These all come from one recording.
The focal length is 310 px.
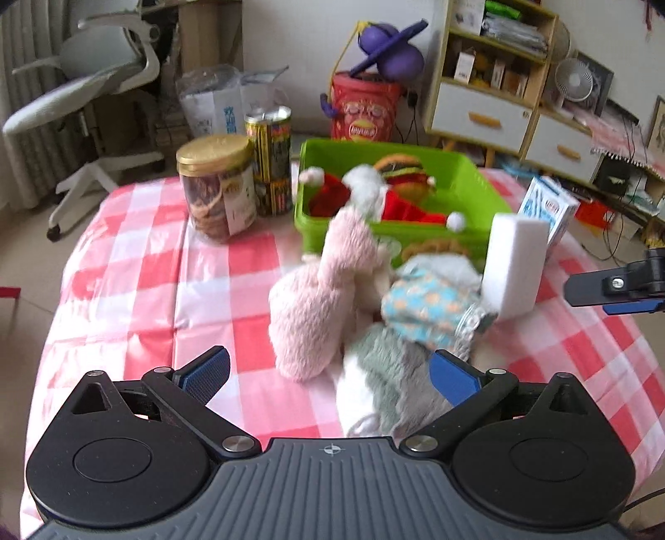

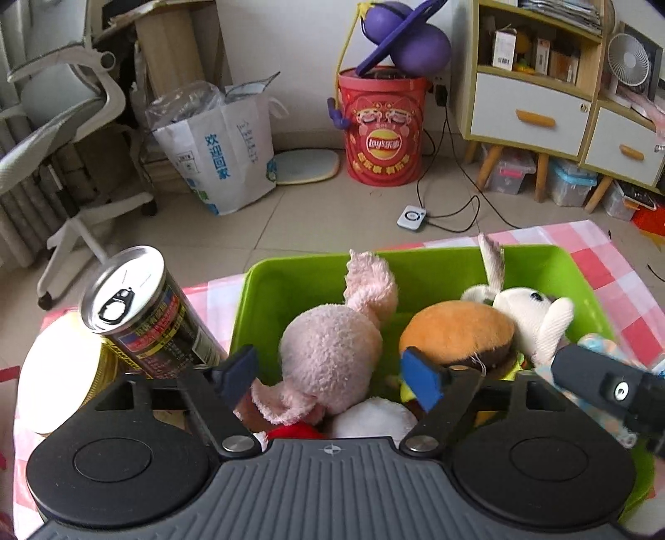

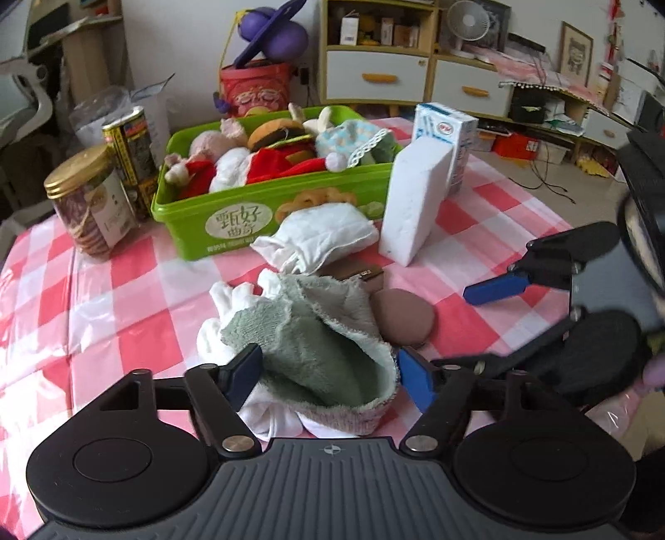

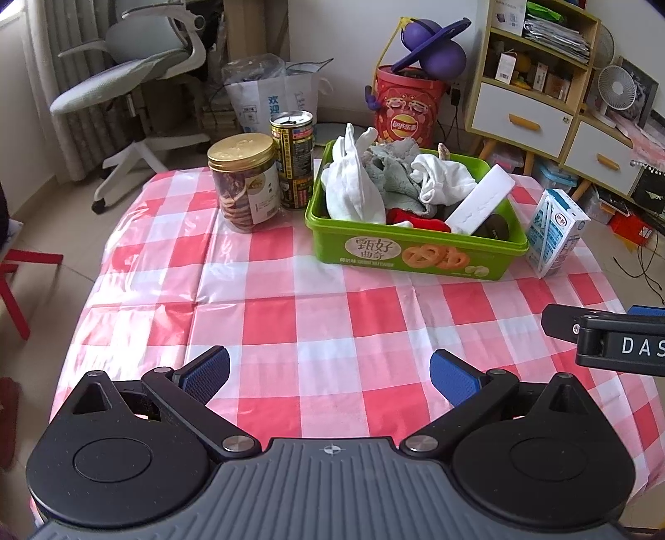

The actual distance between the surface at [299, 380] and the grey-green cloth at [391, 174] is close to 235 mm.
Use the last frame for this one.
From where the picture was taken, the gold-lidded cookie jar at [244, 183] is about 340 mm away.
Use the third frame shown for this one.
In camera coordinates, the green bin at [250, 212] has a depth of 258 mm.
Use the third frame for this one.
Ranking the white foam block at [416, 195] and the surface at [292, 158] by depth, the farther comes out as the surface at [292, 158].
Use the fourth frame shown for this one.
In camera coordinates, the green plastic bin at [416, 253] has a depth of 327 mm.
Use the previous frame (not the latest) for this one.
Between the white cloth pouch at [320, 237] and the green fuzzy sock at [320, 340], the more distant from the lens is the white cloth pouch.
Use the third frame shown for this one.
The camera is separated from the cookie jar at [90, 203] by 231 mm.
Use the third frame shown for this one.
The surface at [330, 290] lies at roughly 201 mm from the camera.
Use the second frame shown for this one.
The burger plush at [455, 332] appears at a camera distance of 152 mm.
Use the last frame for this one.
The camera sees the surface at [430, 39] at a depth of 721 mm.
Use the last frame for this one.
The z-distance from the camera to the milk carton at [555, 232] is 312 mm.
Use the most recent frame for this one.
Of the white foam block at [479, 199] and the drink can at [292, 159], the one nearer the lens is the white foam block.
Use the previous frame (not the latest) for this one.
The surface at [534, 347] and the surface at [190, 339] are 230 mm apart.
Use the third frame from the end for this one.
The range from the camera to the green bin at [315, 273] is 219 mm.
